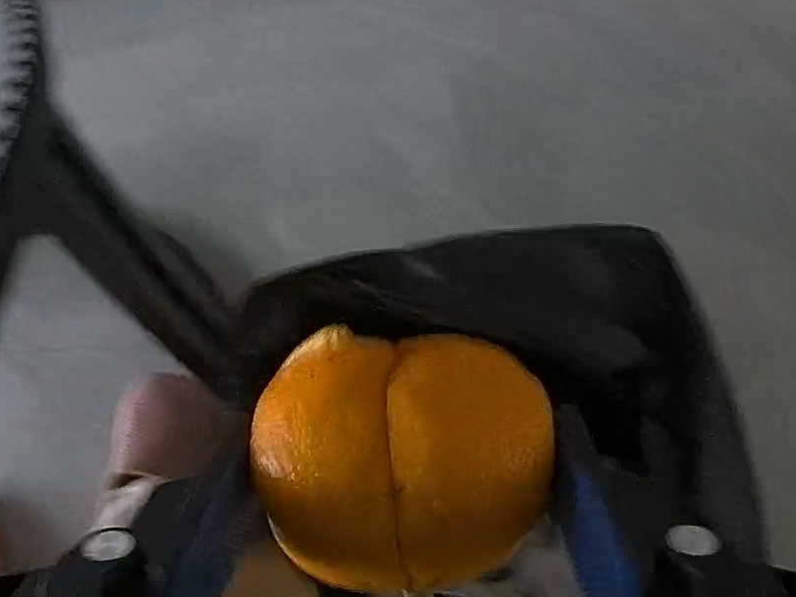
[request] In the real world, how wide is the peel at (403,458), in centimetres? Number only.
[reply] 5.3
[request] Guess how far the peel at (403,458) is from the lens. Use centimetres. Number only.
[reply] 9.2
